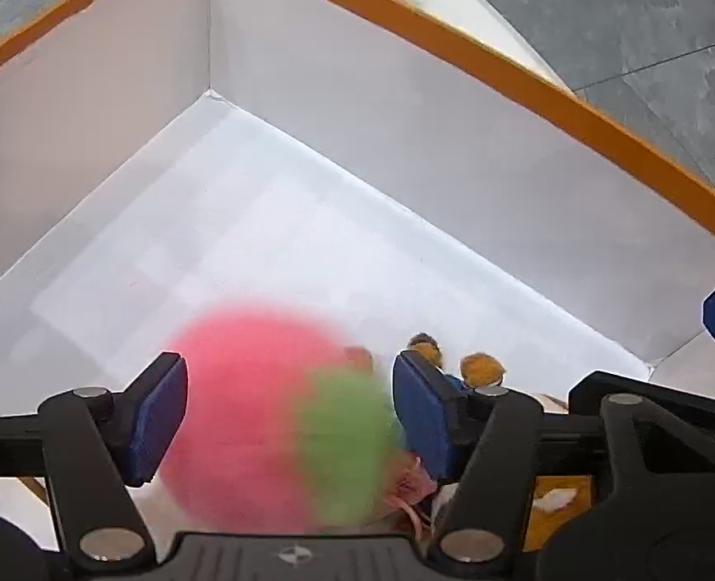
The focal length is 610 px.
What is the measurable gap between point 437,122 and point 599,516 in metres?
0.227

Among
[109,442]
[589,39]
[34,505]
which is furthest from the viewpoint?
[589,39]

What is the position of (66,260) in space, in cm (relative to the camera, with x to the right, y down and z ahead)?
(-13.5, -1.2, 26.4)

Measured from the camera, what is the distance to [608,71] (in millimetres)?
1068

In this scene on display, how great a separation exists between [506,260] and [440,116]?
0.082m

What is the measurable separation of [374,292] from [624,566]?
23.3 cm

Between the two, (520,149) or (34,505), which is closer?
(34,505)

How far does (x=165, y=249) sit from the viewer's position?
27.7 cm

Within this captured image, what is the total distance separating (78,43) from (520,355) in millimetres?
245

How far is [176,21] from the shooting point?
26.9 centimetres

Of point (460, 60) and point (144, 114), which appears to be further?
point (144, 114)

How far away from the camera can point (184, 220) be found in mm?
285

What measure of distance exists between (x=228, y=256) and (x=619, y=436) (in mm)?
220

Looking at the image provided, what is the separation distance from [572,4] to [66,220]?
3.996ft

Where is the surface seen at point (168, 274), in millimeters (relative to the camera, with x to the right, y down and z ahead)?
(-86, -7, 272)

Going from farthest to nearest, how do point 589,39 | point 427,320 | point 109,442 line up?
point 589,39 > point 427,320 > point 109,442

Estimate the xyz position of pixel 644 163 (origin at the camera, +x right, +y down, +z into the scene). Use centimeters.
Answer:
(11.9, -4.9, 22.9)

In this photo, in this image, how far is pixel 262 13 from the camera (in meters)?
0.271

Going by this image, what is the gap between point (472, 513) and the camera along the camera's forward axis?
0.239 ft

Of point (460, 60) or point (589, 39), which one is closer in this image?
point (460, 60)

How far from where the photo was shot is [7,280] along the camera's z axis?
0.254 metres

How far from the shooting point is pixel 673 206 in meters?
0.233

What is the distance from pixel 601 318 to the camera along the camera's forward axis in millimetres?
297
